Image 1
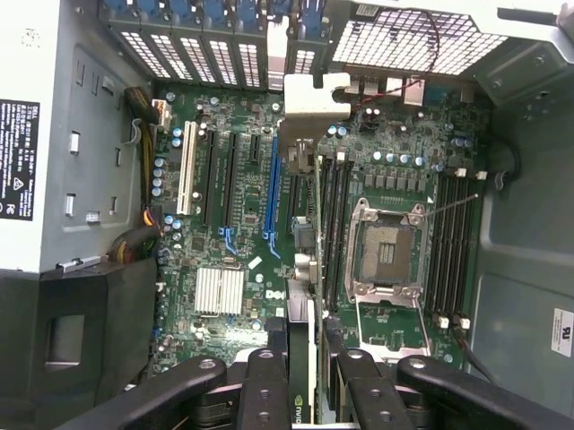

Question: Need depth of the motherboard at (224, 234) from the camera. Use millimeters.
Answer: 335 mm

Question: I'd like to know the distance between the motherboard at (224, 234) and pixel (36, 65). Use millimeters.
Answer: 192 mm

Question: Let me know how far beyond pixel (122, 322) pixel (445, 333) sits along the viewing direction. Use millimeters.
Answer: 99 mm

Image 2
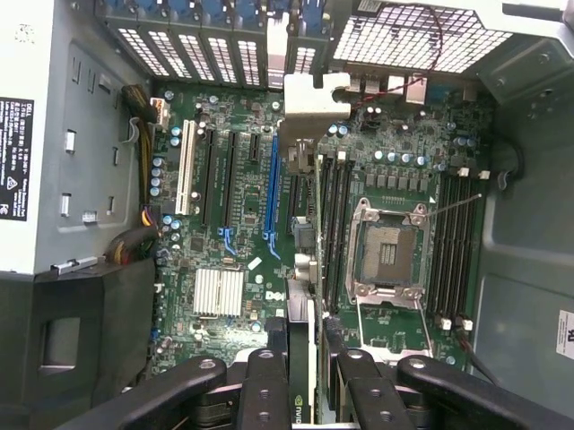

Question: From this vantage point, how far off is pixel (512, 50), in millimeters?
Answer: 245 mm

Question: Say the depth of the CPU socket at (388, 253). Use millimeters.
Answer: 338 mm

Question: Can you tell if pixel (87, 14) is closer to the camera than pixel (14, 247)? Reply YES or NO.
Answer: NO

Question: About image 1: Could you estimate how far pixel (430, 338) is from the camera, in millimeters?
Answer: 348 mm

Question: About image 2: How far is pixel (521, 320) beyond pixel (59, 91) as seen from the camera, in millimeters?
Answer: 86 mm

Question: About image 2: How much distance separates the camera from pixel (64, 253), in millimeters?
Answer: 214 mm

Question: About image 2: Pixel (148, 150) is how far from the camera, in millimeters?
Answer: 314 mm

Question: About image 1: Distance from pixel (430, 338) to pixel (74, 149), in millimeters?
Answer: 344 mm

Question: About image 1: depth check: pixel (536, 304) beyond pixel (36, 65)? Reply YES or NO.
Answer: YES

